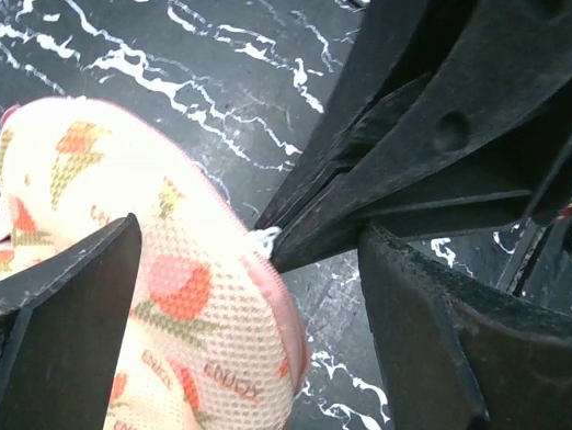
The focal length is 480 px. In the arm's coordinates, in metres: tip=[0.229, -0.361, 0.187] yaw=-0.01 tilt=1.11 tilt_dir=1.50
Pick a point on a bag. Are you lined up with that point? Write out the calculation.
Bag: at (214, 358)
Going straight down, the gripper lands at: (220, 260)
Error right in the picture ~ -0.009 m
Error up in the picture ~ -0.040 m
Picture right, in the arm's axes = (cos(yaw), sin(yaw)) = (cos(-0.01), sin(-0.01)) = (1.000, -0.010)
Picture up, in the arm's axes = (-sin(yaw), cos(yaw)) = (0.010, 1.000)
Move = error right * picture right + error up * picture up = -0.009 * (1.000, -0.010) + (-0.040) * (0.010, 1.000) = (-0.009, -0.040) m
Target = tip + move = (0.229, -0.361) + (-0.009, -0.040) = (0.220, -0.401) m
Length of the move = sqrt((-0.009)**2 + (-0.040)**2) = 0.041 m
Lined up (within 0.02 m)? 0.041 >= 0.02, so no
